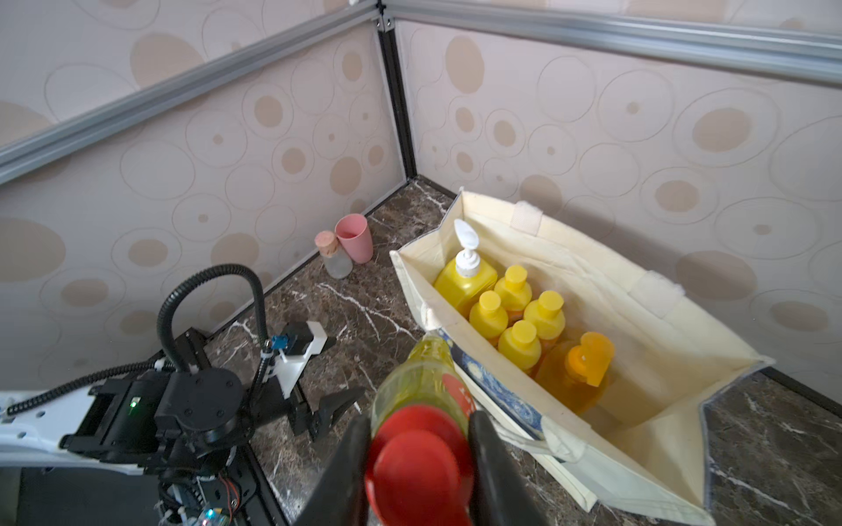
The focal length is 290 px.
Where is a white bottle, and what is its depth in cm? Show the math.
Position in the image: (337, 261)
Edge pixels: (318, 233), (346, 276)
Span in the image = √((346 − 318)² + (276 − 233)²) = 51 px
Actual span ≈ 12.1 cm
Distance = focal length × actual span ÷ span in the image = 290 × 12.1 ÷ 51 = 68.8 cm
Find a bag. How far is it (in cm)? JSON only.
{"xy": [659, 395], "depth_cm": 37.7}
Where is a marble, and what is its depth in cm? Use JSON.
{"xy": [767, 497], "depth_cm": 41.7}
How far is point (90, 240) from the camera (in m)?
0.507
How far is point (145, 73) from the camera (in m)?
0.461
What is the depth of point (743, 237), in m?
0.455
